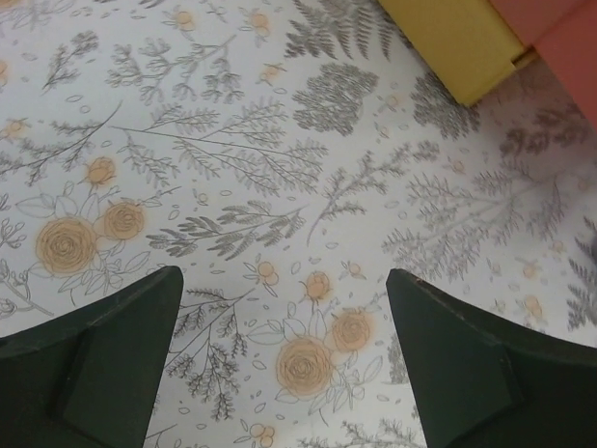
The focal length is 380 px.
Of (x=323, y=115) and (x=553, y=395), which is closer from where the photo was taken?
(x=553, y=395)

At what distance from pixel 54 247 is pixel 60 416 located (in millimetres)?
218

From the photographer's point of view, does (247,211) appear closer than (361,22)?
Yes

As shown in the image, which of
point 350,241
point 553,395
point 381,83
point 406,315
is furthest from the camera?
point 381,83

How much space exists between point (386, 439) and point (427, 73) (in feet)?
0.911

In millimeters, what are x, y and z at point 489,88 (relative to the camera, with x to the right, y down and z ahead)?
(134, -95, 269)

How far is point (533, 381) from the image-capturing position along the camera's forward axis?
63 mm

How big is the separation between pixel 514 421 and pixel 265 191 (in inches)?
8.83

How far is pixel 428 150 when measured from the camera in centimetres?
29.8

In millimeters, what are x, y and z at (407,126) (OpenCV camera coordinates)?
(85, -76, 298)

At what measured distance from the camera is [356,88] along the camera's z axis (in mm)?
298

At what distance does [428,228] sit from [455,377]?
20.8 centimetres

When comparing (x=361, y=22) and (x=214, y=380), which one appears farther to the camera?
(x=361, y=22)

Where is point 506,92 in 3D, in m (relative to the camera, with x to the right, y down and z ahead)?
(0.172, -0.108, 0.315)

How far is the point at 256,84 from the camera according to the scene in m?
0.288

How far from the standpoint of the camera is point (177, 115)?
0.276m

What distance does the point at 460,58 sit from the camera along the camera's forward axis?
27.0 cm

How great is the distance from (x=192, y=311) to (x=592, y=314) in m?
0.302

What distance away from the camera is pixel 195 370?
24.9cm

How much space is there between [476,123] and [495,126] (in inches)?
0.62

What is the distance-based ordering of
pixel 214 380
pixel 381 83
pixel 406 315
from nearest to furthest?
pixel 406 315
pixel 214 380
pixel 381 83

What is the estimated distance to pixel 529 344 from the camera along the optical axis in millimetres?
76

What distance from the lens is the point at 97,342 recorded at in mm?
83
